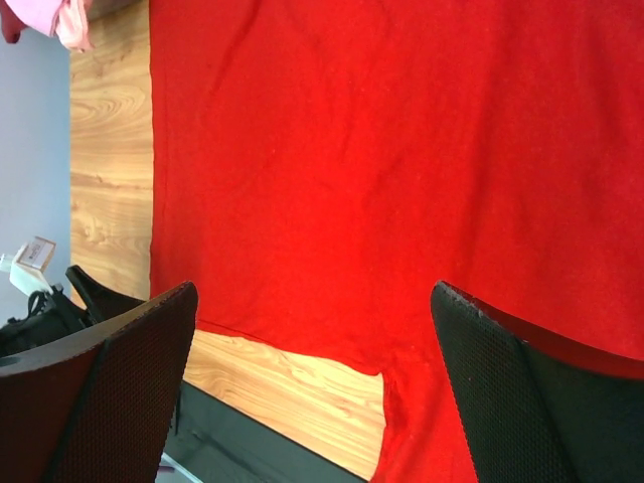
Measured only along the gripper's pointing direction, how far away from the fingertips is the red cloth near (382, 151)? Approximately 18.7cm.
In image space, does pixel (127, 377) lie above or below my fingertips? Below.
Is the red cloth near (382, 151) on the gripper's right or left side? Right!
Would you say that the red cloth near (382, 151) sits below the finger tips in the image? No.
